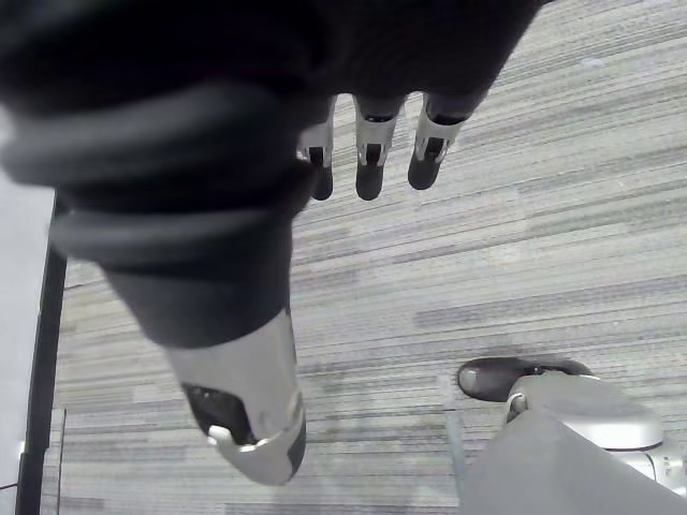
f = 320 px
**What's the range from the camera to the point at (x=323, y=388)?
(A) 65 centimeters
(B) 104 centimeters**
A

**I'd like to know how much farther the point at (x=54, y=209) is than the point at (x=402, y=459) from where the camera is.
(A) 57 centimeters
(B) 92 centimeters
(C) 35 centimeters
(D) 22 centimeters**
C

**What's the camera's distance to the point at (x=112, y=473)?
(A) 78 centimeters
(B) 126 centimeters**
A

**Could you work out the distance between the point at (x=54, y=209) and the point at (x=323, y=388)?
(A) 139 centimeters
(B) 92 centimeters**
B

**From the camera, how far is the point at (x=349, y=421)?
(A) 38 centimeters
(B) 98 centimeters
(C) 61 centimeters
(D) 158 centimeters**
C

